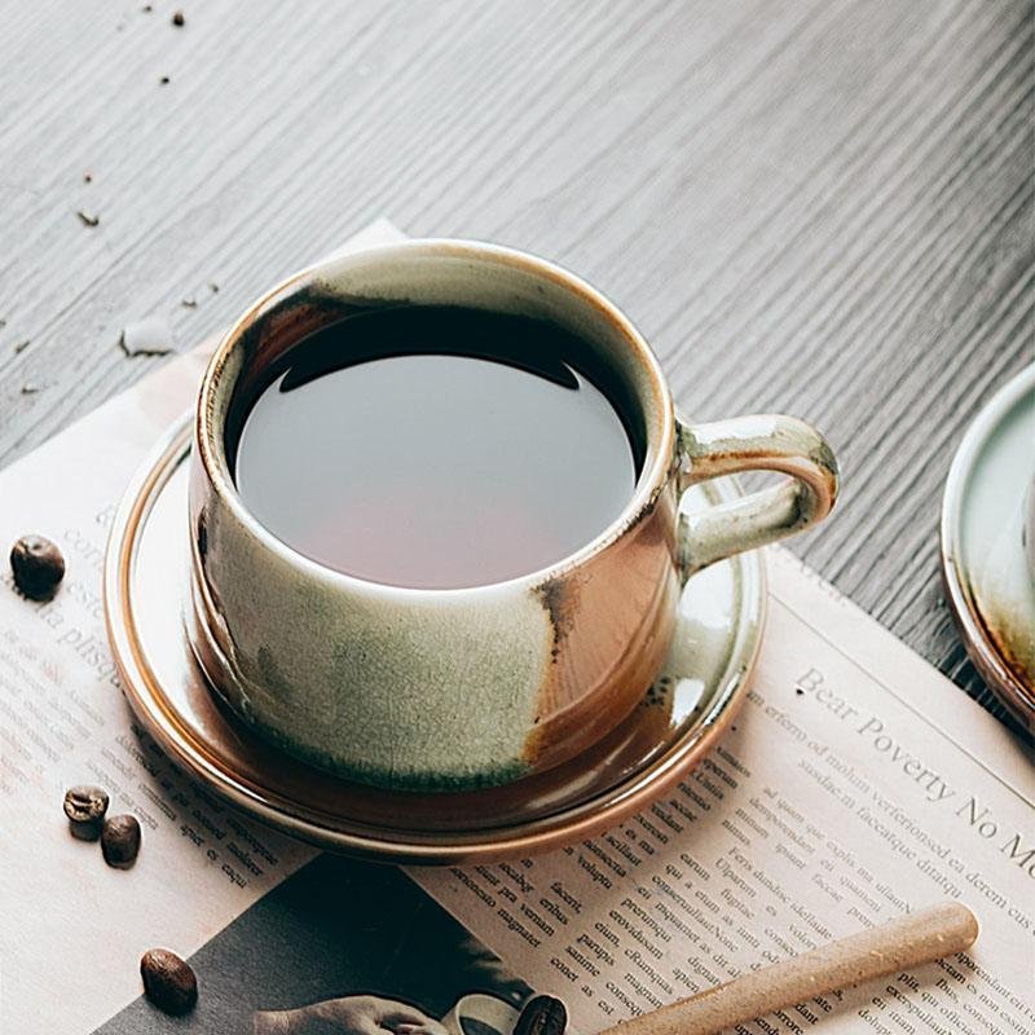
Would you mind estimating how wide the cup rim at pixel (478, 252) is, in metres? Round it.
About 0.09 metres.
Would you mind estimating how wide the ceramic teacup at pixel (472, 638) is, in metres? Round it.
About 0.10 metres.
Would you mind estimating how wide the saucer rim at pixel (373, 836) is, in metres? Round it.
About 0.11 metres.
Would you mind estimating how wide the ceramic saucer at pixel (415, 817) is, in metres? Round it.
About 0.12 metres.
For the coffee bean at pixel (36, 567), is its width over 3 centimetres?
Nope.
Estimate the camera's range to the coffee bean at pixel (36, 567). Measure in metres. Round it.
About 0.51 metres.
